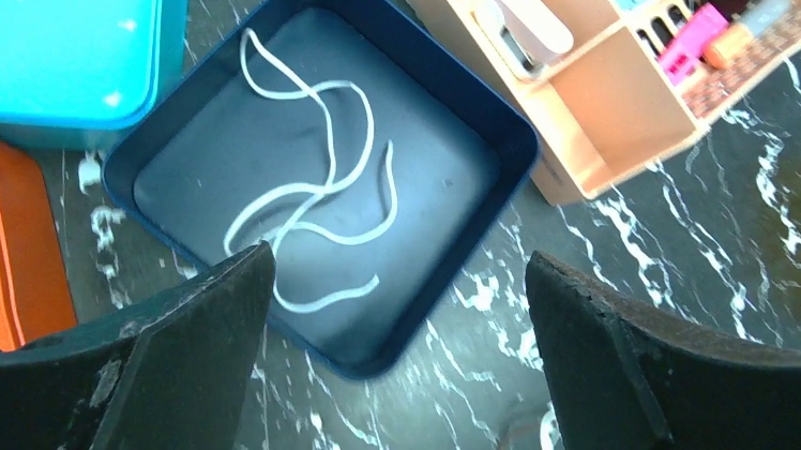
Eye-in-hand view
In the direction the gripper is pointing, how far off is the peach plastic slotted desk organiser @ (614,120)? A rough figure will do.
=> 0.17 metres
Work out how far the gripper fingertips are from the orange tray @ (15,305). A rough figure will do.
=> 0.19 metres
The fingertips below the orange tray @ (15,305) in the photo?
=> no
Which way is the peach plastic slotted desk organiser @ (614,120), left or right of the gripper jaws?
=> right
